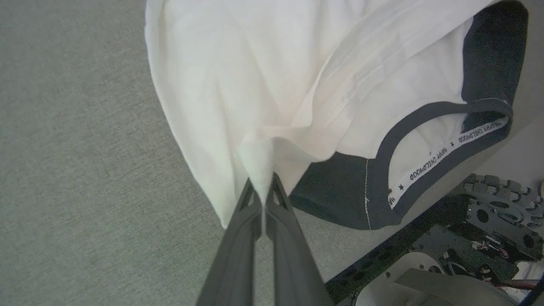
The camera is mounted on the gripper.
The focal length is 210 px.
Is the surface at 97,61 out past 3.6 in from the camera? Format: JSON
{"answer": true}

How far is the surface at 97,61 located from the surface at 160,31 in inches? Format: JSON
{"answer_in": 2.3}

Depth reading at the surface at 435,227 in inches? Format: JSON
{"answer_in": 16.1}

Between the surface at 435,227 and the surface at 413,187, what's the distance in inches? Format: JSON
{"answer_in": 13.5}

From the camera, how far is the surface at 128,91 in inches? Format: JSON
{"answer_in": 6.0}

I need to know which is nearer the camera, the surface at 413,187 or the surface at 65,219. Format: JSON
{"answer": "surface at 65,219"}

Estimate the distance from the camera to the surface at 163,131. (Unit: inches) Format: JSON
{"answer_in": 5.8}

